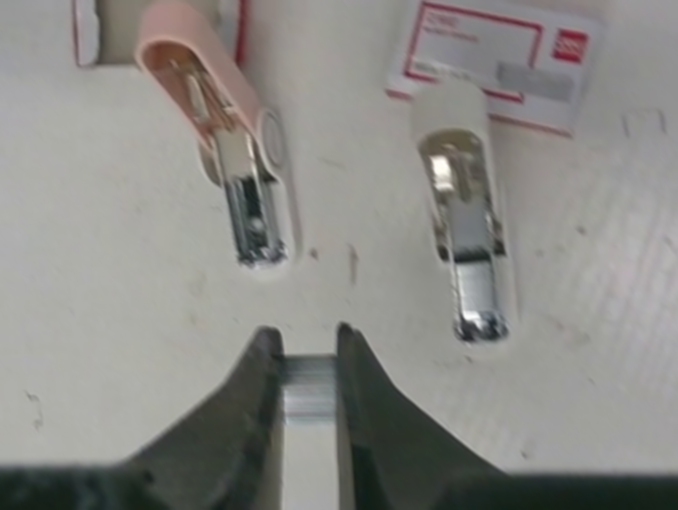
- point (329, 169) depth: 11 inches
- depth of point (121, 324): 12 inches
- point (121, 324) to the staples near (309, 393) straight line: 7 inches
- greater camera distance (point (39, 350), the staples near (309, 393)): Point (39, 350)
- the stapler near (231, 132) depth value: 11 inches
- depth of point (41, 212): 12 inches
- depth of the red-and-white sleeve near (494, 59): 10 inches
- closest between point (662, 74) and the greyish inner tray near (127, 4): Point (662, 74)
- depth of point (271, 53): 11 inches
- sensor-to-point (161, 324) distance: 12 inches
